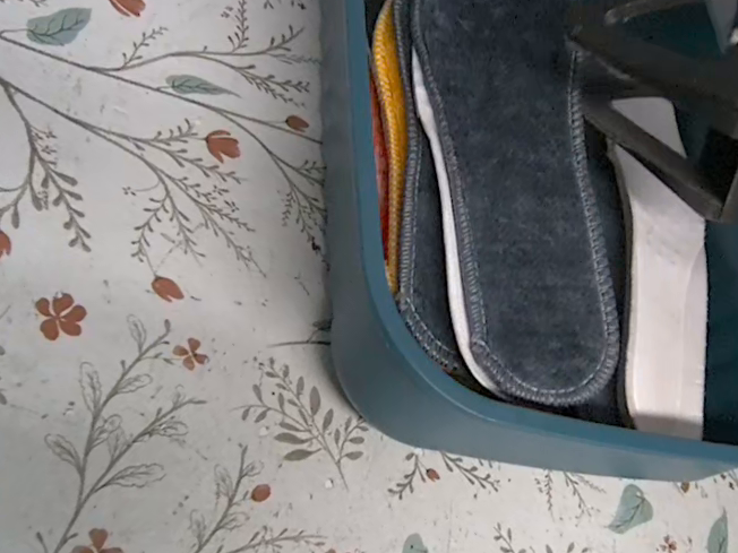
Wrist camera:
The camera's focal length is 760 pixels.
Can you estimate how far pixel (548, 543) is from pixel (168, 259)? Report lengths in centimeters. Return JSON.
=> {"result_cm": 19.3}
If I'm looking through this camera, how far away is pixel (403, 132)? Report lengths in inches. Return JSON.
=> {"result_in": 13.2}
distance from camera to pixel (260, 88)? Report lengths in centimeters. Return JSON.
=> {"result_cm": 36.9}
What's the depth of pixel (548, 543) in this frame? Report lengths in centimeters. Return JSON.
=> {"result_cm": 31.8}
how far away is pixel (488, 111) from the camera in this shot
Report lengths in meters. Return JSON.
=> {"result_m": 0.343}
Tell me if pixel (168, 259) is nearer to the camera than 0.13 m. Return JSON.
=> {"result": false}
